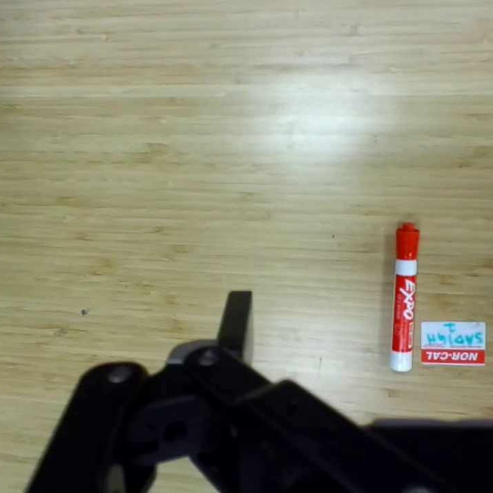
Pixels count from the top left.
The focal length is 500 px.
- The white-and-red paper card less wide than 2 centimeters?
- no
- Any idea how far the red-and-white label at (405, 281) is from the white-and-red paper card at (454, 339)? [cm] No need to be exact.
- 7 centimeters
